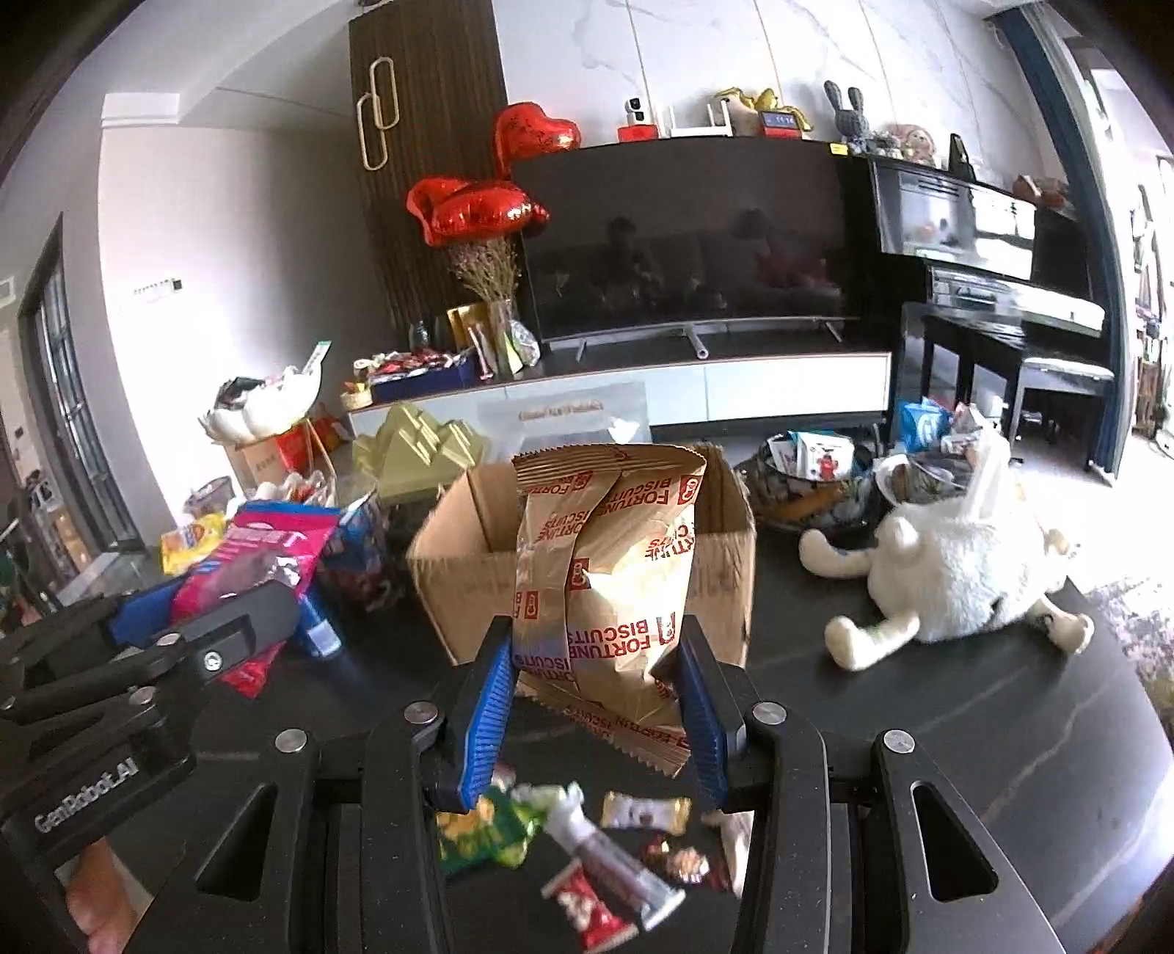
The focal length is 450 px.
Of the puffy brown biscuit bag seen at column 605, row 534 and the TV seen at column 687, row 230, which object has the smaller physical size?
The puffy brown biscuit bag.
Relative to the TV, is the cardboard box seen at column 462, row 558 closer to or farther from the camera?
Closer.
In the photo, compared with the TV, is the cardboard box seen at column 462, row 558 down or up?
Down.
